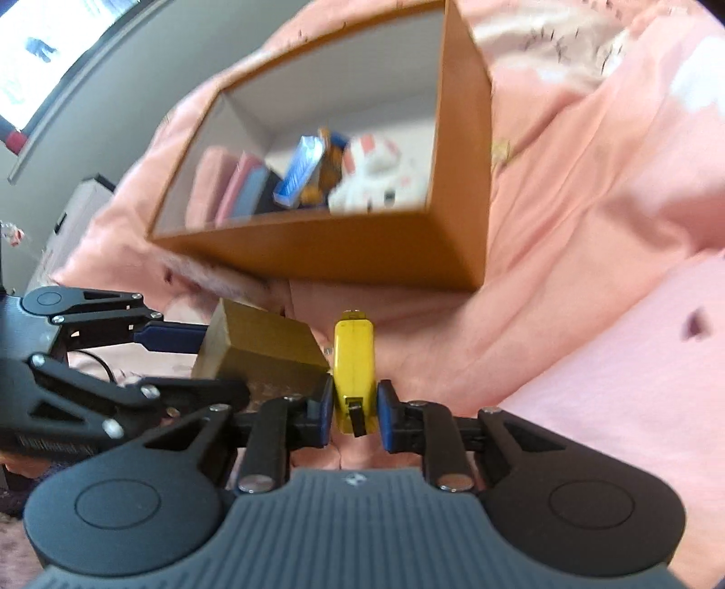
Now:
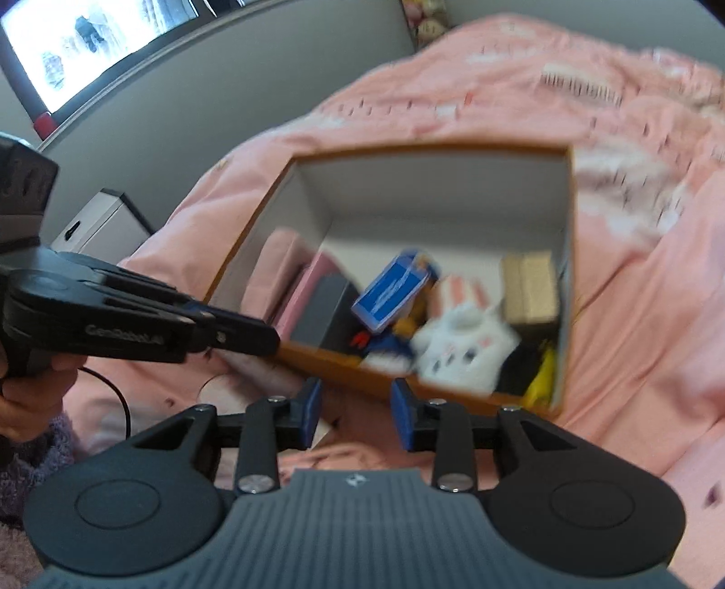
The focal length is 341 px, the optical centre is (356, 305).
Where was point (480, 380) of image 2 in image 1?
hidden
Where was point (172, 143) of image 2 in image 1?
[141, 120]
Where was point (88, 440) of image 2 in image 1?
hidden
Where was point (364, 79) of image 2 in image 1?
[302, 12]
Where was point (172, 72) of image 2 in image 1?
[126, 56]
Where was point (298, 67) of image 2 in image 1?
[250, 20]
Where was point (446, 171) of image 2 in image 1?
[349, 57]
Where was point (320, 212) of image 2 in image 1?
[257, 131]
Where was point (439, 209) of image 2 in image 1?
[360, 96]
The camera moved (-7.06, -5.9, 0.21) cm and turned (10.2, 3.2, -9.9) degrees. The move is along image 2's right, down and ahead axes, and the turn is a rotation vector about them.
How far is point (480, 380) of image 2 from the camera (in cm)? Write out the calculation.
In image 1: hidden, so can't triangulate
Estimated depth ≈ 20.9 cm
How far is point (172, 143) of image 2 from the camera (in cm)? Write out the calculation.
In image 1: (141, 120)
Lens distortion: too large to triangulate
Estimated depth ≈ 109.6 cm
